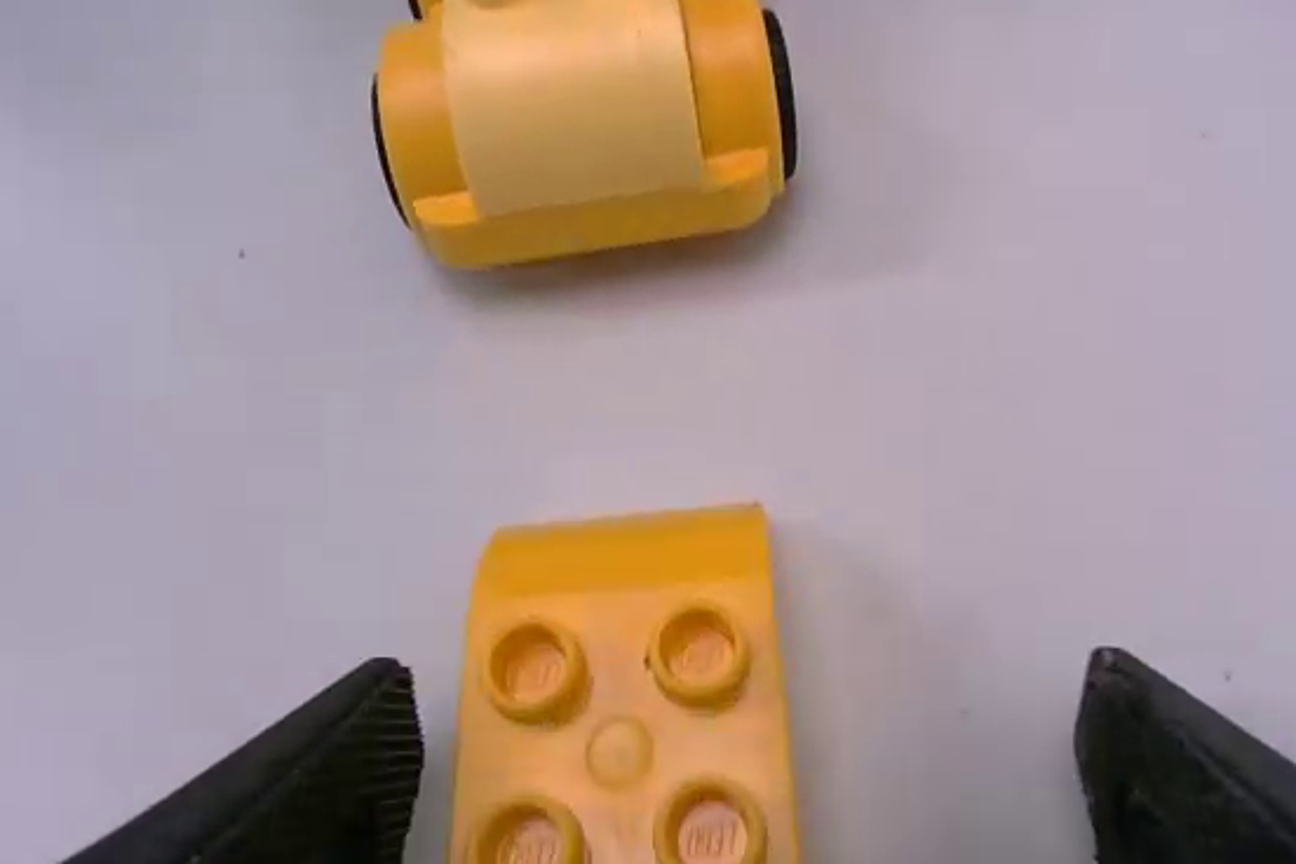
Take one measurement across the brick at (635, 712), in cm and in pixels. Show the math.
True size ≈ 3.1 cm
Edge pixels: (461, 712), (785, 712)
Apparent size = 785 − 461 = 324 px
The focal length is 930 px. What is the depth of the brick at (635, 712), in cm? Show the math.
Depth = focal length × true size ÷ apparent size = 930 × 3.1 ÷ 324 = 8.9 cm
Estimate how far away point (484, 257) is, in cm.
13.4
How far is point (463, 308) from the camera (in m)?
0.144
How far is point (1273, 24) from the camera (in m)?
0.172
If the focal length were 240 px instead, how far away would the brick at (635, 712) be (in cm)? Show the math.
Depth = focal length × true size ÷ apparent size = 240 × 3.1 ÷ 324 = 2.3 cm
